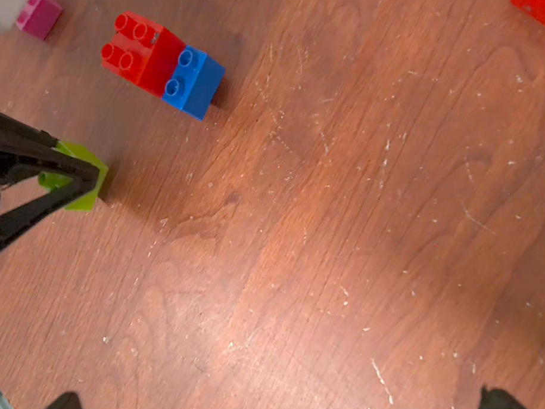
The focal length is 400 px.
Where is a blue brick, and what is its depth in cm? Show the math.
Position in the image: (192, 87)
Edge pixels: (174, 72), (215, 92)
Size in the image = sqrt((215 - 174)^2 + (92 - 72)^2) = 46 px
True size ≈ 2.4 cm
Depth = focal length * true size / size in the image = 400 * 2.4 / 46 = 20.9 cm
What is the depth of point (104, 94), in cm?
28.9
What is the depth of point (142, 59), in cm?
20.4
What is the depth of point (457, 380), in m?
0.177
